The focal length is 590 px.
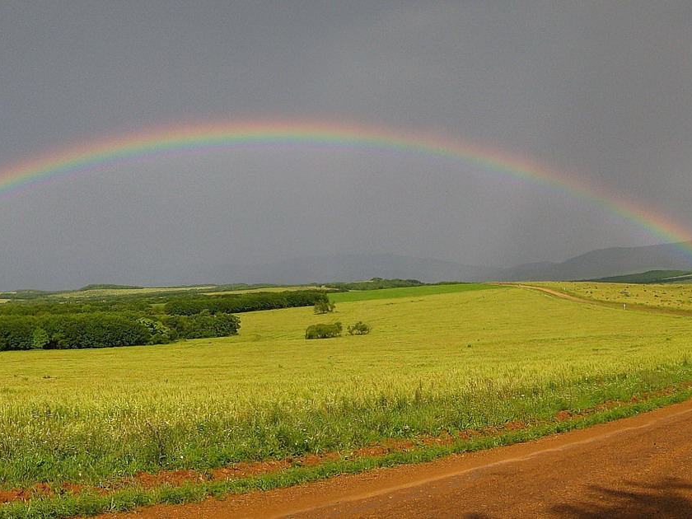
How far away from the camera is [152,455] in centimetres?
1222

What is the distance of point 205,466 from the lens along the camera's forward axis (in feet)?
39.4

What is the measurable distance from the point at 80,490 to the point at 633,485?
981 cm

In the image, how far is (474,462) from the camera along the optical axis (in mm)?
12633

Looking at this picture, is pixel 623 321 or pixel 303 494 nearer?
pixel 303 494

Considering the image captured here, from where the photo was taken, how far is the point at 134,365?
185ft

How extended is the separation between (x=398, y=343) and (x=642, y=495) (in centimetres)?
5371

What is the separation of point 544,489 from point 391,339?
58.7 m

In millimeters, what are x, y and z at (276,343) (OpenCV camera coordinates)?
(-9452, 11274, 77613)

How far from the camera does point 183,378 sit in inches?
1458

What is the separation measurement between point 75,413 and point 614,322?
64679mm

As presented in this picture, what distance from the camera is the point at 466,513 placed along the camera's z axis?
9398 mm

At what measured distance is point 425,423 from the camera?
15.7 meters

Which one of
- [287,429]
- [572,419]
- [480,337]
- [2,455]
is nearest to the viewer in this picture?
[2,455]

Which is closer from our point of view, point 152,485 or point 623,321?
point 152,485

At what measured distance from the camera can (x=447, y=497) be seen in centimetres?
1027

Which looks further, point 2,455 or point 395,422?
point 395,422

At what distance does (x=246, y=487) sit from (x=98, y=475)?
3.03m

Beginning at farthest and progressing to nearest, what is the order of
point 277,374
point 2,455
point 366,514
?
point 277,374, point 2,455, point 366,514

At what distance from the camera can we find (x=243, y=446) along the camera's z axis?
1293 cm

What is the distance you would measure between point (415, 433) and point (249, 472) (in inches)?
191

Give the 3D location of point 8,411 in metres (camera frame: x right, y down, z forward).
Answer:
(-9.96, 4.50, 16.33)

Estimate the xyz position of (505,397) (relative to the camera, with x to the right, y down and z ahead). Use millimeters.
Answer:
(5077, 4480, 19726)
